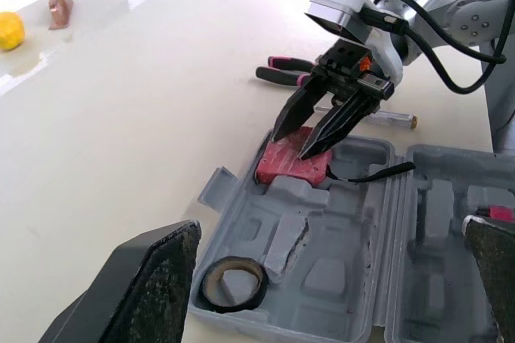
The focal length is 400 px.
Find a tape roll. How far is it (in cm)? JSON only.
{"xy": [212, 280], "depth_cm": 25.4}
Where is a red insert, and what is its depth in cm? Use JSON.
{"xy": [279, 160], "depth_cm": 33.5}
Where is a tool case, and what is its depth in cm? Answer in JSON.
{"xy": [379, 257], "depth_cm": 25.2}
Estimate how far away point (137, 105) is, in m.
0.436
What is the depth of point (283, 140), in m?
0.353
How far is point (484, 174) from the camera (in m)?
0.327
